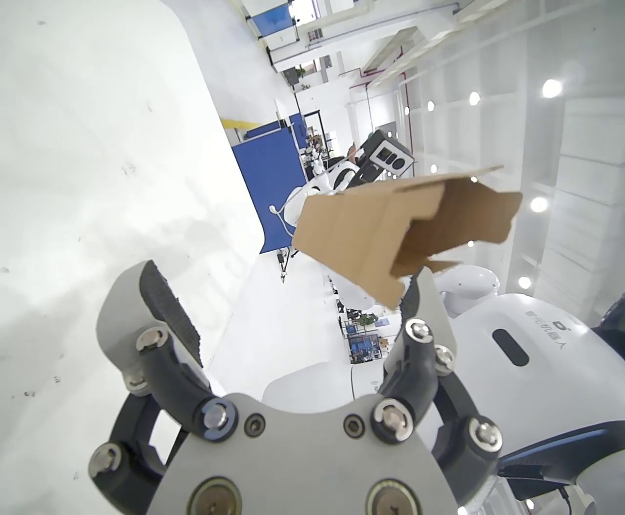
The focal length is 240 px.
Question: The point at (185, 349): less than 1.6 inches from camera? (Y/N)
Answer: N

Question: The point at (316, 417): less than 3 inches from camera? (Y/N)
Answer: Y

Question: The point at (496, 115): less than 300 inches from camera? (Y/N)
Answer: Y

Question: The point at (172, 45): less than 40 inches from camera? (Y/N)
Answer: Y

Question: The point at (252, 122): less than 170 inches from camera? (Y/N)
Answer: Y

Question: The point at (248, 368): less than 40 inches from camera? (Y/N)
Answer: N

